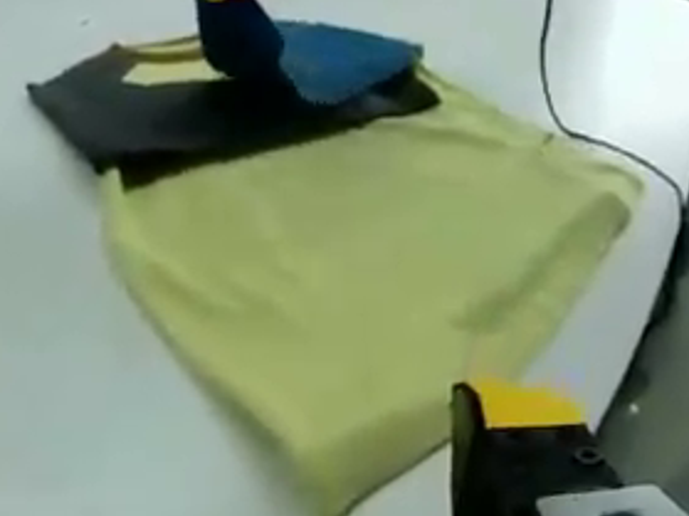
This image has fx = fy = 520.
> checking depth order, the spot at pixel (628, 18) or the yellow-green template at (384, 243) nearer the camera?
The yellow-green template at (384, 243)
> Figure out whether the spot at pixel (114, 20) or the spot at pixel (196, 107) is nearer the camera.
The spot at pixel (196, 107)
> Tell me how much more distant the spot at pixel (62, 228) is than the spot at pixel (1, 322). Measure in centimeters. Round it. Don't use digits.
Five centimetres
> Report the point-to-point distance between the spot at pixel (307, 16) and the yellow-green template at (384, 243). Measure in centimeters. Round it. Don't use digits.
Forty centimetres
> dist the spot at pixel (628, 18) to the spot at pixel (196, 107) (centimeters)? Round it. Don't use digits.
One hundred centimetres
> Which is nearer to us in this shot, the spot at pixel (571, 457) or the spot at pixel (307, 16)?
The spot at pixel (571, 457)
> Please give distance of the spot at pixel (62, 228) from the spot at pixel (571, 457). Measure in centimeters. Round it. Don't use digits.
Twenty-six centimetres
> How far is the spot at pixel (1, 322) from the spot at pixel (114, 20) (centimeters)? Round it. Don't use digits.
Forty-three centimetres
